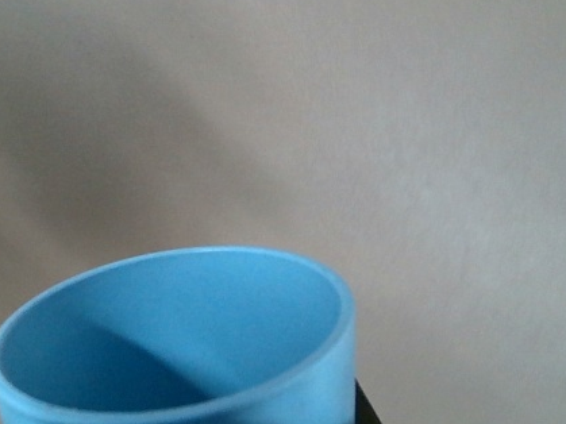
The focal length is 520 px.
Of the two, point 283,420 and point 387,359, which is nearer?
point 283,420

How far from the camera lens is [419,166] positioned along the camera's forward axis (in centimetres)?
31.7

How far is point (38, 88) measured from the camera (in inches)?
12.08

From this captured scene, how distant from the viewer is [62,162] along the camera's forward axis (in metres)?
0.317

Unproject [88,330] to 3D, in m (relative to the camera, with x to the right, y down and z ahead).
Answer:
(-0.053, 0.032, 0.139)

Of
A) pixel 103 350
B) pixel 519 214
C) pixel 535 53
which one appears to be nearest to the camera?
pixel 103 350

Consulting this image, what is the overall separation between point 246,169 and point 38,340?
205 millimetres

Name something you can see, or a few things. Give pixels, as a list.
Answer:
- light-blue cup (187, 396)

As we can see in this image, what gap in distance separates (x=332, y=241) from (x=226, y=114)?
0.333ft

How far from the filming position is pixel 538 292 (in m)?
0.333

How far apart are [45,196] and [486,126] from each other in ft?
0.894

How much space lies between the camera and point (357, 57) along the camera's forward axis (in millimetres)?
302

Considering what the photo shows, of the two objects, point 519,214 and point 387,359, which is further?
point 387,359

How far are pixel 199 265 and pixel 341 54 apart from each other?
0.194m

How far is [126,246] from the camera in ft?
1.081

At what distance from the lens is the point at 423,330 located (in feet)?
1.116

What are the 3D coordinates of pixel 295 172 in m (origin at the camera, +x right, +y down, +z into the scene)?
(0.007, -0.024, 0.318)

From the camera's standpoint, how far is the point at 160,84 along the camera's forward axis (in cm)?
30.6
